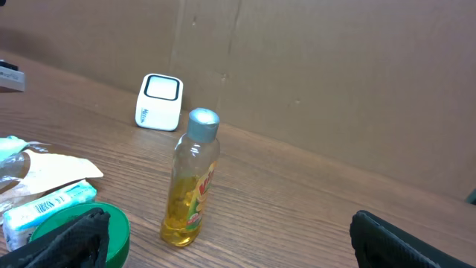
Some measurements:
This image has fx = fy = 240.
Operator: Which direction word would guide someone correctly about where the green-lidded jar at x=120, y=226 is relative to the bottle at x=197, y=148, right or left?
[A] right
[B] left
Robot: B
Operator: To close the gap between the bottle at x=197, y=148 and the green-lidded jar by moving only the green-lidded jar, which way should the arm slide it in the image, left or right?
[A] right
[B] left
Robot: A
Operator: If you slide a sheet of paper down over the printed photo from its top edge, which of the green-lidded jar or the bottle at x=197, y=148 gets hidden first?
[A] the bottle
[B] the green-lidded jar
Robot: A
